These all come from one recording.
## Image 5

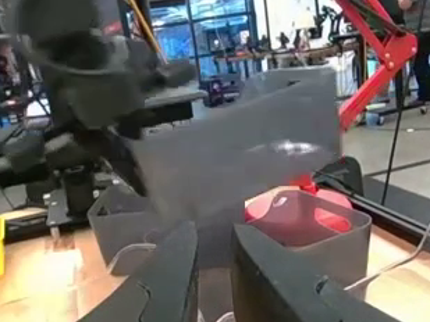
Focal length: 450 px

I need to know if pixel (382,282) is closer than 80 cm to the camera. Yes.
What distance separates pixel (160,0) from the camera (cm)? 505 cm.
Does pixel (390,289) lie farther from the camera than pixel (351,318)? Yes.
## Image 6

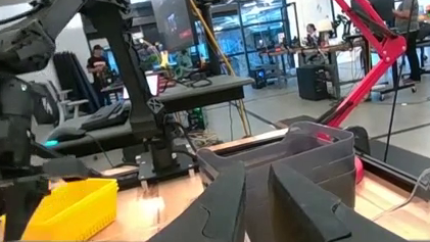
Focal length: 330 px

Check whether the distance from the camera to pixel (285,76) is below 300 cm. No.
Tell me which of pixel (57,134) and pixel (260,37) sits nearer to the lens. Pixel (57,134).
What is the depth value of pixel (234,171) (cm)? 10 cm.
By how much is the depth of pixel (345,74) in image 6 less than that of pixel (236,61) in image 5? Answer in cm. 74 cm.
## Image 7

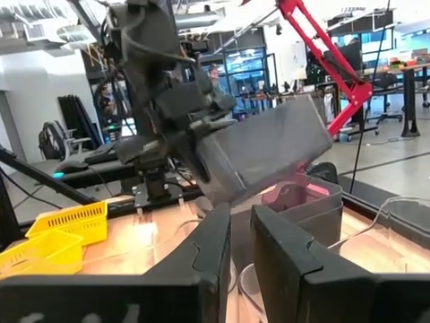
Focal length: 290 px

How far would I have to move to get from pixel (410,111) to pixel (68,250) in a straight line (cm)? 447 cm.
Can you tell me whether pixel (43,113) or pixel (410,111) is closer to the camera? Pixel (410,111).
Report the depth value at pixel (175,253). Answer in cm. 7 cm.
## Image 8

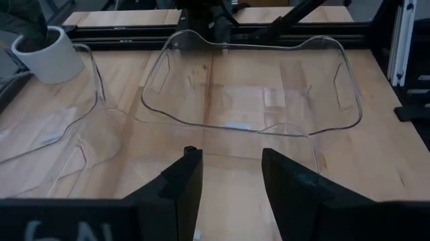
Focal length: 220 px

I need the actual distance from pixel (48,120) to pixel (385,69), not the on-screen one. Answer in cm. 64 cm.
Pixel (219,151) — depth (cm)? 33 cm.
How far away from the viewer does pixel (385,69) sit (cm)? 42 cm.
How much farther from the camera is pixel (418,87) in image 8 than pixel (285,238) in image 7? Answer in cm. 31 cm.
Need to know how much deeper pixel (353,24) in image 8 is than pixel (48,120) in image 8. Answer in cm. 9 cm.
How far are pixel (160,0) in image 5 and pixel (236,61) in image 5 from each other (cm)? 109 cm.
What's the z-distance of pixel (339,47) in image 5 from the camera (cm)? 446 cm.
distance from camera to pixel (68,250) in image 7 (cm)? 52 cm.
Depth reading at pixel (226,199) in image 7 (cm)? 39 cm.
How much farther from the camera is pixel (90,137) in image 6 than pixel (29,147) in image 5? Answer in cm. 71 cm.
